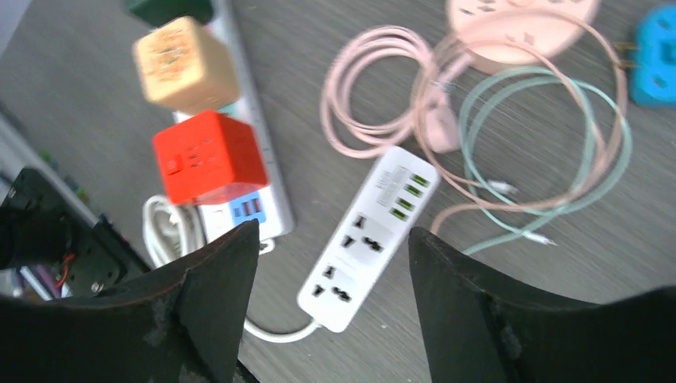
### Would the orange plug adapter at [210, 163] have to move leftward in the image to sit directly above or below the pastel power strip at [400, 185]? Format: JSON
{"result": "no"}

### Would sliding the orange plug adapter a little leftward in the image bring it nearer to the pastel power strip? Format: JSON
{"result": "no"}

